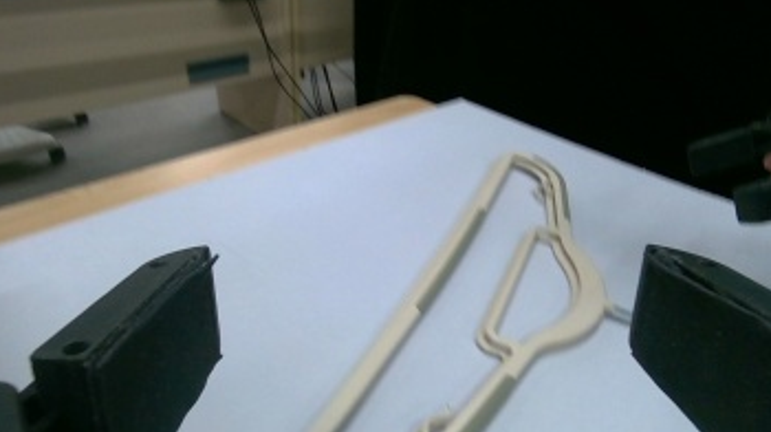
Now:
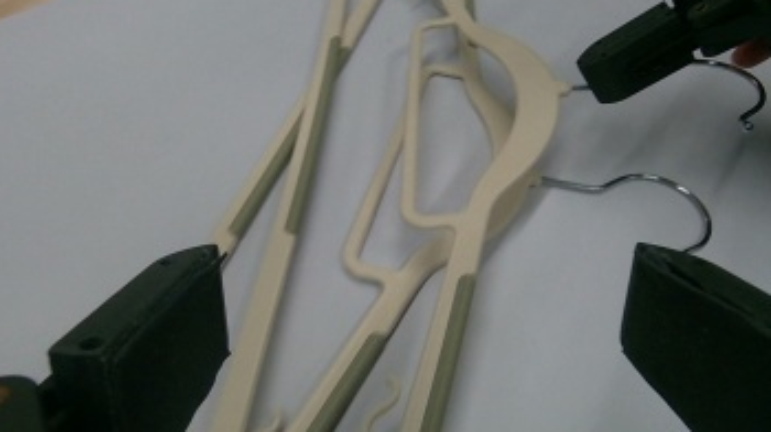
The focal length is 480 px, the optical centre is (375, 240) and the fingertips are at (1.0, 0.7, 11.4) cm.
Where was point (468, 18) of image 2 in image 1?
[564, 220]
